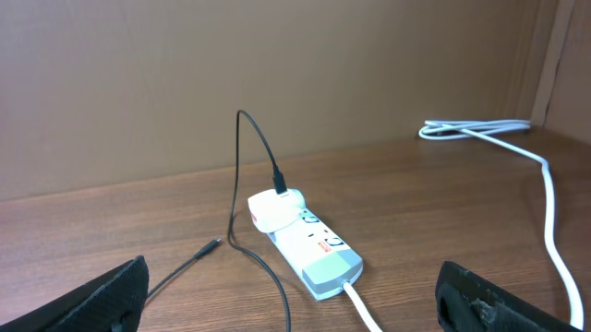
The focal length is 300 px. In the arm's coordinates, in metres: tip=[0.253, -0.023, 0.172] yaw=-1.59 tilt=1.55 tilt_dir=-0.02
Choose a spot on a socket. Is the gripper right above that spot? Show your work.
Socket: at (314, 249)
Where the gripper would land: below the picture
Gap right in the picture ≈ 0.002 m
Gap up in the picture ≈ 0.192 m
Picture right, in the arm's axes = (cos(yaw), sin(yaw)) = (cos(-1.59), sin(-1.59)) = (-0.019, -1.000)
Picture up, in the arm's axes = (-sin(yaw), cos(yaw)) = (1.000, -0.019)
Move = gap right × picture right + gap up × picture up = 0.002 × (-0.019, -1.000) + 0.192 × (1.000, -0.019) = (0.192, -0.006) m
Target = tip + move = (0.253, -0.023) + (0.192, -0.006) = (0.445, -0.029) m
Distance to move = √(0.192² + (-0.006)²) = 0.192 m
Lined up (within 0.02 m)? 0.192 ≥ 0.02, so no
